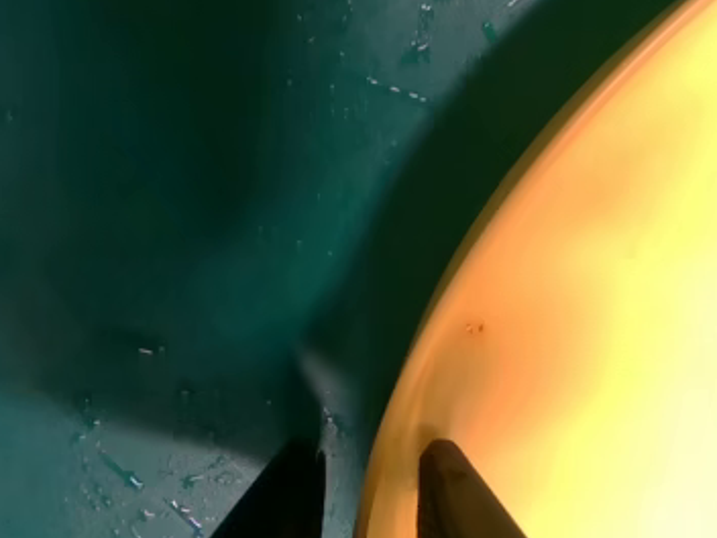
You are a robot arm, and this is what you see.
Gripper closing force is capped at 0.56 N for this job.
If I'm looking through this camera, how far away is the point at (465, 131) in millimeters? Leave out the unit.
82

Checking: how far is the spot at (695, 278) from my camera right now in millimeters? Leave out the unit.
92

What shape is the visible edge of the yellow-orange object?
a smooth curved arc

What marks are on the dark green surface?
small scratches and pale specks

Has the point at (290, 206) got more than 100 millimeters of space between it and the camera? Return a boolean.
False

Is the point at (367, 221) less than 200 millimeters from the camera? Return a boolean.
True

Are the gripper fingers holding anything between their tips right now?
No, there's nothing gripped between the fingertips.

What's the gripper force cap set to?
The closing force is capped at 0.56 N.

